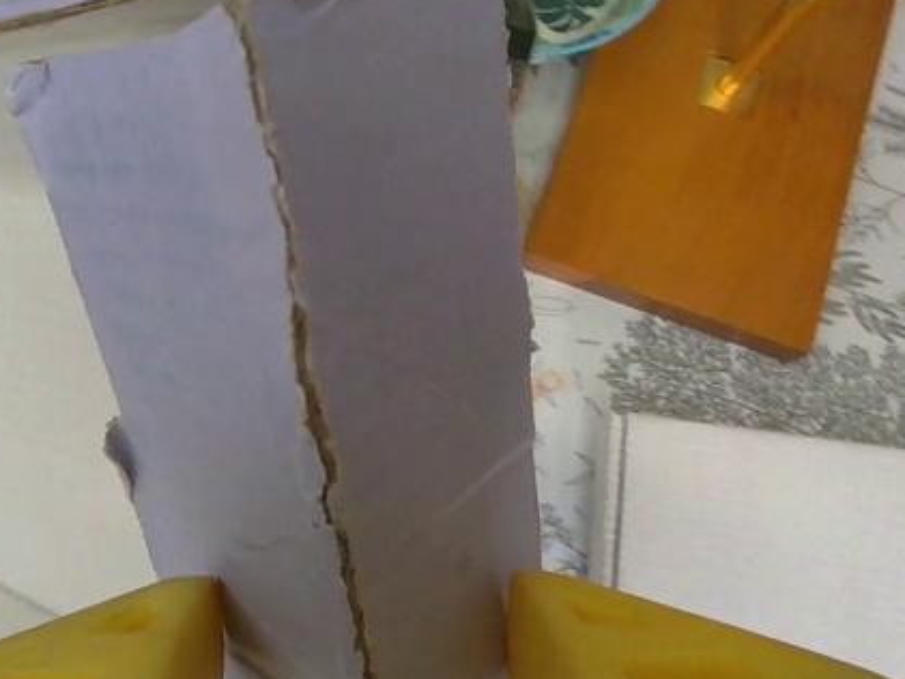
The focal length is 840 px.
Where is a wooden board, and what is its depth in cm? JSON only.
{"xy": [693, 213], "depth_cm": 34.8}
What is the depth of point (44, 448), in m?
0.179
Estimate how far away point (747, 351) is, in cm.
34.9
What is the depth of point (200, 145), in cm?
6.7
